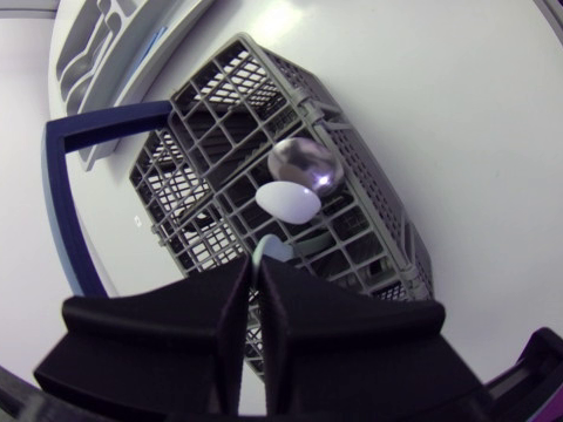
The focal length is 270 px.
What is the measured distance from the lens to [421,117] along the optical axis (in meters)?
0.19

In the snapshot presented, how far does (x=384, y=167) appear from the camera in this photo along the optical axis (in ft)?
0.72

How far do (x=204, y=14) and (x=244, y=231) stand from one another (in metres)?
0.27

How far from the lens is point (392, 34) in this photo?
0.586 ft

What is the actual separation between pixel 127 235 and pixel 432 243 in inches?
18.80

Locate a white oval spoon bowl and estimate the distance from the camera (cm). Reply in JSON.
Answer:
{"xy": [289, 202], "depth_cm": 10.8}

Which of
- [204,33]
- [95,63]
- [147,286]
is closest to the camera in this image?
[204,33]

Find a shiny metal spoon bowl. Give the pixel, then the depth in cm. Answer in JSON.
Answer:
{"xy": [305, 160], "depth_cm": 10.5}

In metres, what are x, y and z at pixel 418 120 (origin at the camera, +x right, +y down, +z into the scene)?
(0.118, -0.074, 0.195)

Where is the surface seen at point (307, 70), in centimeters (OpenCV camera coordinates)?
(2.5, -11.8, 20.3)

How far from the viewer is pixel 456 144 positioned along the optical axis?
0.611 feet

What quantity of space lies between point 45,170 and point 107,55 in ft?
1.03

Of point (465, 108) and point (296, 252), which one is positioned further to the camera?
point (465, 108)

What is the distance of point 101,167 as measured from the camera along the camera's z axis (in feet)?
1.38

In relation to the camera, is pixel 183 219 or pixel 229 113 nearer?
pixel 229 113

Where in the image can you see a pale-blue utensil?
(268,249)

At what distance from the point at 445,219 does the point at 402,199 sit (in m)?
0.05

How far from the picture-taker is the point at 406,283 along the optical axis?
0.12 m

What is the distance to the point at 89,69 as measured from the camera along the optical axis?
0.35m

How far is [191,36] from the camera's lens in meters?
0.26
